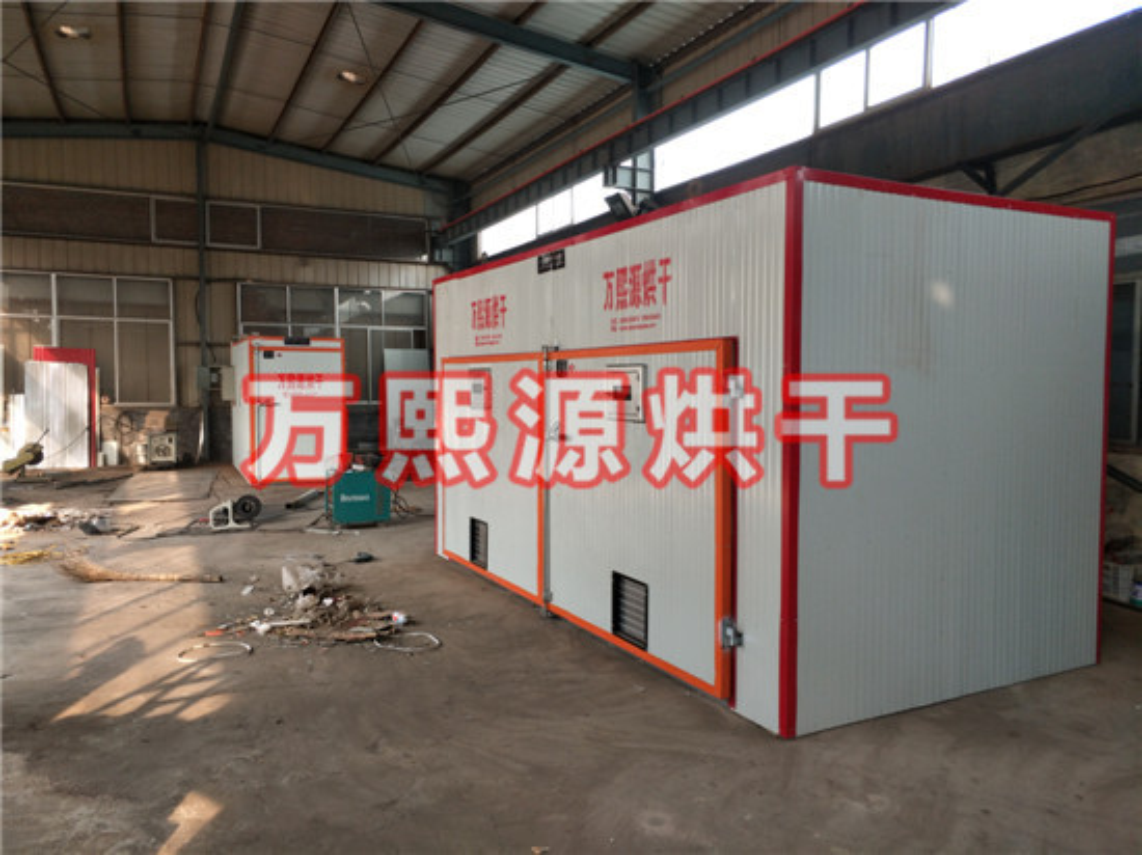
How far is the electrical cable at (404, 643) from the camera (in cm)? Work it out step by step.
Endpoints: (374, 643), (442, 644)
Physical size ≈ 39.2 cm
Size in pixels = √((442 - 374)² + (644 - 643)²) = 68 px
Focal length ≈ 820 px
Depth = focal length × physical size / size in pixels = 820 × 39.2 / 68 = 472.7 cm
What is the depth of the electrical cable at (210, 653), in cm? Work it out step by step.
Endpoints: (175, 656), (253, 646)
Physical size ≈ 43.5 cm
Size in pixels = √((253 - 175)² + (656 - 646)²) = 79 px
Depth = focal length × physical size / size in pixels = 820 × 43.5 / 79 = 451.5 cm
